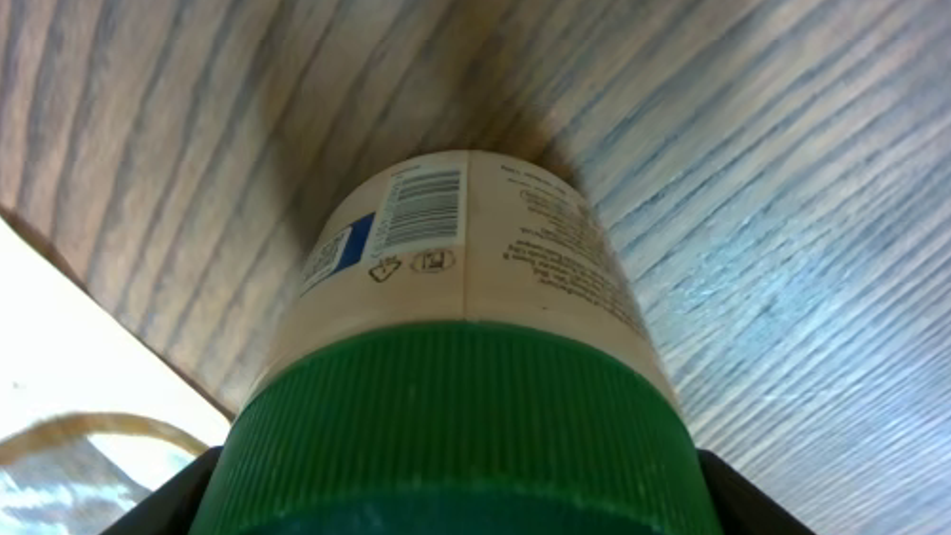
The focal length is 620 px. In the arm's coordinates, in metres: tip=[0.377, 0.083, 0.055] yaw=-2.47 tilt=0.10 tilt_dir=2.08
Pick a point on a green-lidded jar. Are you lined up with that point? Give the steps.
Green-lidded jar: pixel (458, 465)
Spot straight below the gripper: (481, 273)
Gap right in the image ≈ -0.001 m
Gap up in the image ≈ 0.033 m, ignoring height (the point only appears below the landing spot because of the viewpoint)
Image right, in the arm's axes = (cos(yaw), sin(yaw)) = (cos(-2.47), sin(-2.47)) = (-0.783, -0.622)
Image up, in the arm's axes = (-sin(yaw), cos(yaw)) = (0.622, -0.783)
Move = gap right * image right + gap up * image up = -0.001 * (-0.783, -0.622) + 0.033 * (0.622, -0.783) = (0.021, -0.025) m
New position = tip + move = (0.377, 0.083) + (0.021, -0.025) = (0.398, 0.058) m
Distance to move = sqrt(0.021^2 + (-0.025)^2) = 0.033 m
Lined up (within 0.02 m)? 0.033 >= 0.02, so no
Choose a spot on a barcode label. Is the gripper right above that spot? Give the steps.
Barcode label: pixel (420, 215)
Spot straight below the gripper: (481, 273)
Gap right in the image ≈ -0.010 m
Gap up in the image ≈ 0.034 m
Image right, in the arm's axes = (cos(yaw), sin(yaw)) = (cos(-2.47), sin(-2.47)) = (-0.783, -0.622)
Image up, in the arm's axes = (-sin(yaw), cos(yaw)) = (0.622, -0.783)
Move = gap right * image right + gap up * image up = -0.010 * (-0.783, -0.622) + 0.034 * (0.622, -0.783) = (0.029, -0.020) m
New position = tip + move = (0.377, 0.083) + (0.029, -0.020) = (0.406, 0.063) m
Distance to move = sqrt(0.029^2 + (-0.020)^2) = 0.035 m
Lined up (within 0.02 m)? 0.035 >= 0.02, so no
